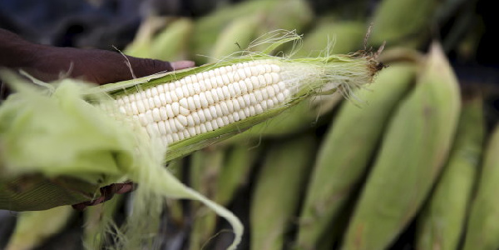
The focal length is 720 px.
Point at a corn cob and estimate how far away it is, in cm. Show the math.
Location: (229, 96)
Opposite edges: (104, 106), (376, 66)
Size in the image = sqrt((376 - 104)**2 + (106 - 66)**2) = 275 px
Actual size ~ 20.0 cm
Depth = focal length * actual size / size in the image = 720 * 20.0 / 275 = 52.4 cm
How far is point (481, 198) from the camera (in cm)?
67.0
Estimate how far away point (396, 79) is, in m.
0.73
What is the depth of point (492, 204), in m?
0.66
